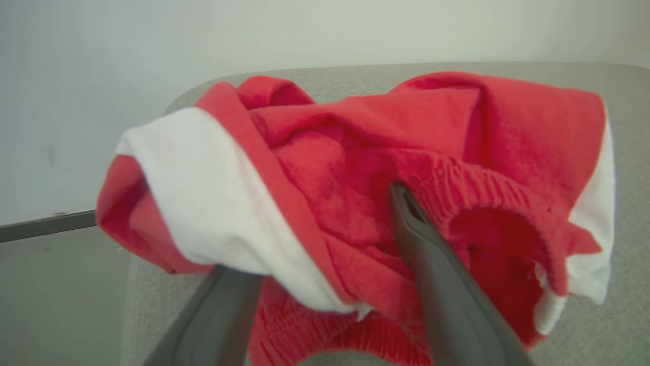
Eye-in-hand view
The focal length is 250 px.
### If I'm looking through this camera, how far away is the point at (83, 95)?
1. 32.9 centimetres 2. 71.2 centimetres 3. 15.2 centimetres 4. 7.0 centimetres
1. 32.9 centimetres

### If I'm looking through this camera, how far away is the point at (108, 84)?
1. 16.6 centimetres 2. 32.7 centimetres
2. 32.7 centimetres

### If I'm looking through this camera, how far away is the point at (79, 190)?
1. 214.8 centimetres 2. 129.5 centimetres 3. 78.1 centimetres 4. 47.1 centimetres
4. 47.1 centimetres

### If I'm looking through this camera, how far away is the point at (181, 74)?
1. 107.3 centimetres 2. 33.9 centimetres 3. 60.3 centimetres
2. 33.9 centimetres

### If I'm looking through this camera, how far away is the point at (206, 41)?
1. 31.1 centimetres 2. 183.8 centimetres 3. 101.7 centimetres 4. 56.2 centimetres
1. 31.1 centimetres

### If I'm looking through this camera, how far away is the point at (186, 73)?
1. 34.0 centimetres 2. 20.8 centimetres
1. 34.0 centimetres

